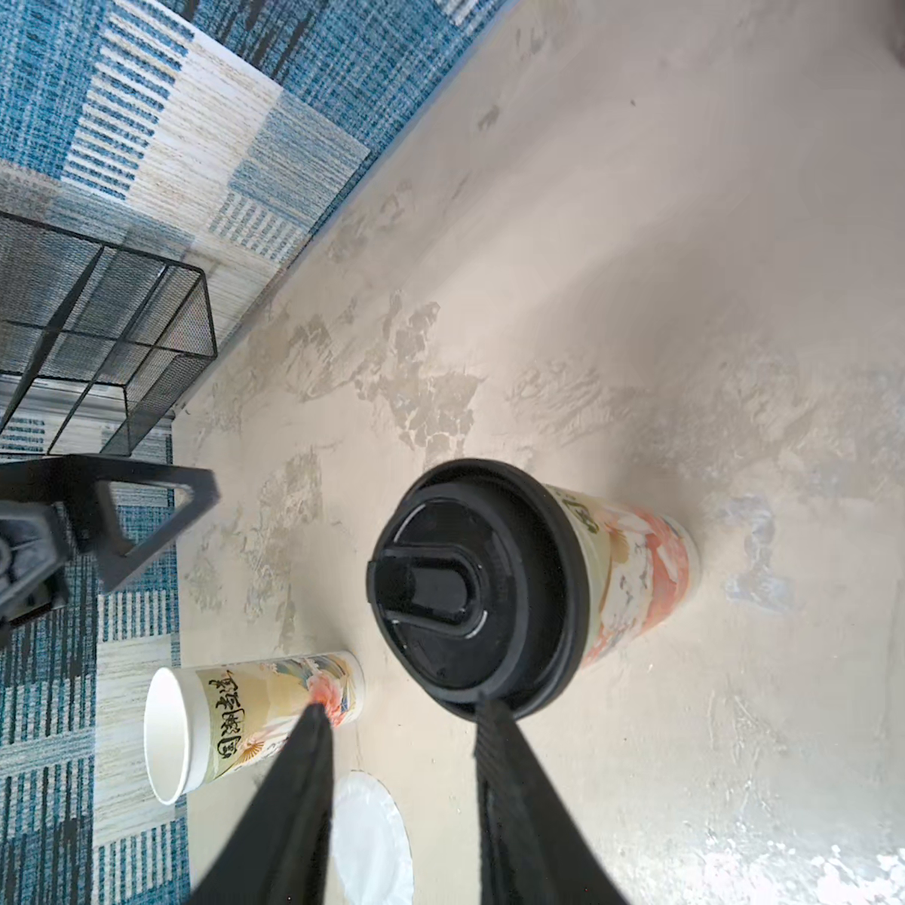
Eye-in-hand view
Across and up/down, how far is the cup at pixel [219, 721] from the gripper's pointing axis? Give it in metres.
0.139 metres left, 0.247 metres down
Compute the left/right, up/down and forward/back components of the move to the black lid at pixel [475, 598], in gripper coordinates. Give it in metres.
0.023 metres right, 0.032 metres down, 0.071 metres forward
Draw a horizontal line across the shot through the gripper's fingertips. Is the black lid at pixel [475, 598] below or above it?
above
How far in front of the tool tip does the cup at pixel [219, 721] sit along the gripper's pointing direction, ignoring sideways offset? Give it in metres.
~0.188 metres
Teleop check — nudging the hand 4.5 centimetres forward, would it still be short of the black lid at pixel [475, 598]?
yes
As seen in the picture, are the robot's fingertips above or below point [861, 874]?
above
